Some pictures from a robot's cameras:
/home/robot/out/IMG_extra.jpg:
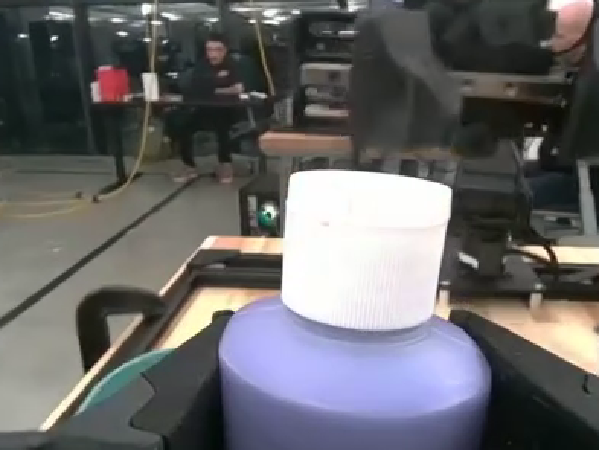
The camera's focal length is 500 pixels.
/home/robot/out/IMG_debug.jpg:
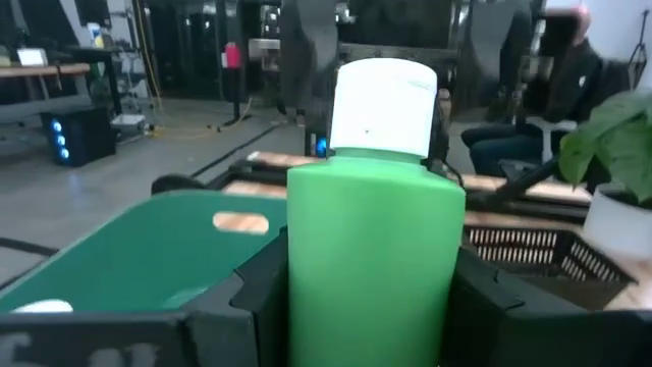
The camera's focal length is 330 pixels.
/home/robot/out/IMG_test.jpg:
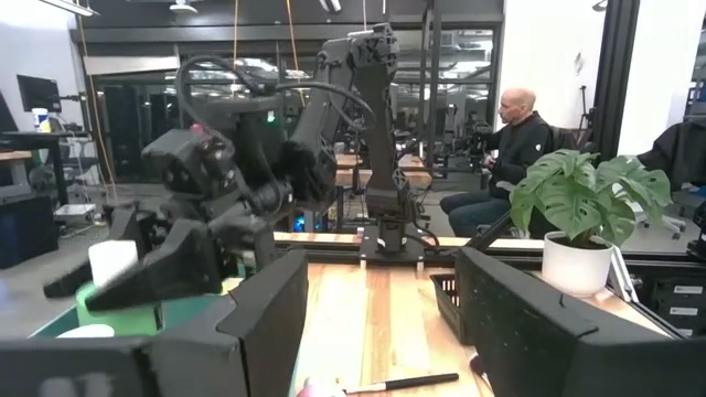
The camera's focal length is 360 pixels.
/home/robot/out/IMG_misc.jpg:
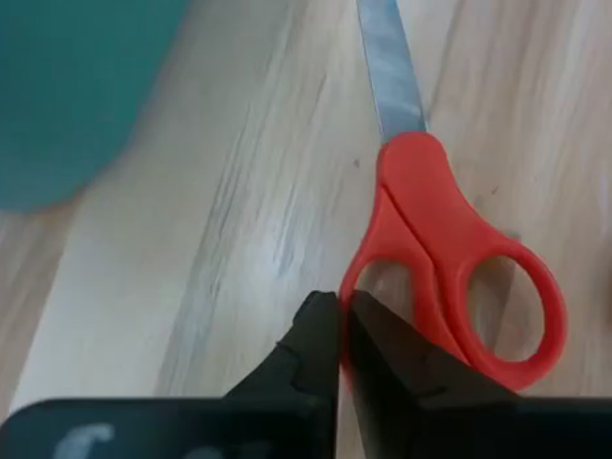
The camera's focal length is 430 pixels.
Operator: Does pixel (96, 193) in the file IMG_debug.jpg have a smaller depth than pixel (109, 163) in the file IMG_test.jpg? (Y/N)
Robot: Y
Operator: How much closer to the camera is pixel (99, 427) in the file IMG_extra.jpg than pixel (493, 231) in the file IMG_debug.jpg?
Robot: 1.2 ft
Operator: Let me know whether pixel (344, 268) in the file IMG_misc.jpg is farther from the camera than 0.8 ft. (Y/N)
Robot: N
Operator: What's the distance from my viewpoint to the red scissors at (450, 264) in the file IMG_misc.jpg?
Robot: 0.3 ft
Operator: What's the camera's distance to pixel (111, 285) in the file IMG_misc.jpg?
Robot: 0.4 ft
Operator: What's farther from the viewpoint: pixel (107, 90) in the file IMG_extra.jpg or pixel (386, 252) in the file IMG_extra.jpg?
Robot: pixel (107, 90) in the file IMG_extra.jpg
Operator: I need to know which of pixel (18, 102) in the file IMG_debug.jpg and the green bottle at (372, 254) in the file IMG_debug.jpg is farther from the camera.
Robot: pixel (18, 102) in the file IMG_debug.jpg
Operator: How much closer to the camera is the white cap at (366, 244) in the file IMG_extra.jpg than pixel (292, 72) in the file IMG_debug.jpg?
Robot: 0.4 ft
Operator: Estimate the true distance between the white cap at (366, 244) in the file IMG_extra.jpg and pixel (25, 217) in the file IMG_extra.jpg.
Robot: 13.9 ft
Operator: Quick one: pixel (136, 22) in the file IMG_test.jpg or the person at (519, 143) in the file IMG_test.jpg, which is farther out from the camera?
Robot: pixel (136, 22) in the file IMG_test.jpg
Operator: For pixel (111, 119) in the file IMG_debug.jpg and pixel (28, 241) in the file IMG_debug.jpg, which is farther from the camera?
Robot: pixel (111, 119) in the file IMG_debug.jpg
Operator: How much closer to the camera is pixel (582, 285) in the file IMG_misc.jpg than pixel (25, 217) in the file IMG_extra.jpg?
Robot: 12.0 ft
